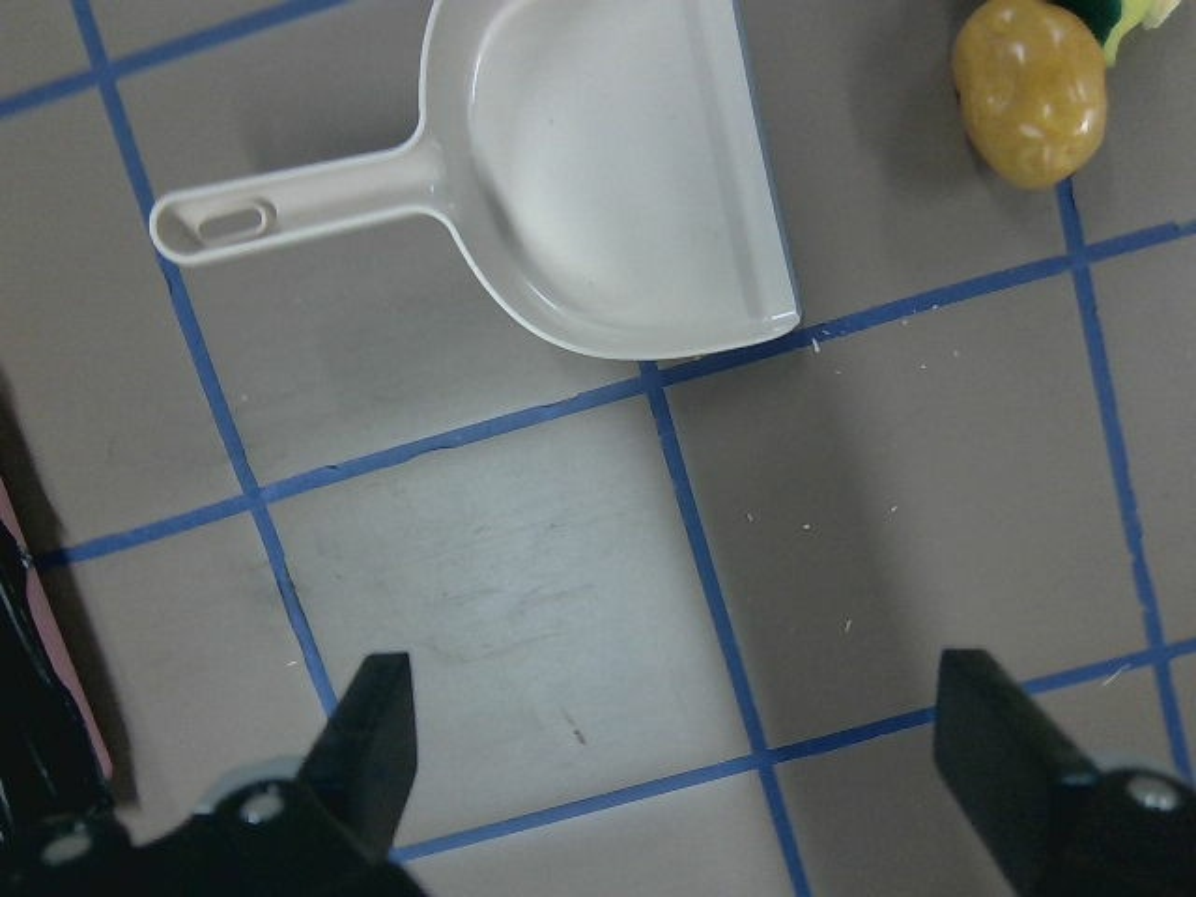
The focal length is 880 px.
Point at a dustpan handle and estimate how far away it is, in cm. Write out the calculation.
Pixel: (230, 219)
Edge pixels: (151, 239), (444, 169)
Span in the image = √((444 − 151)² + (239 − 169)²) = 301 px
Real span ≈ 13.4 cm
Distance from the camera = focal length × real span ÷ span in the image = 880 × 13.4 ÷ 301 = 39.2 cm
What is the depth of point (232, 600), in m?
0.516
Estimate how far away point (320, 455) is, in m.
0.500
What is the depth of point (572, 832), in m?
0.539
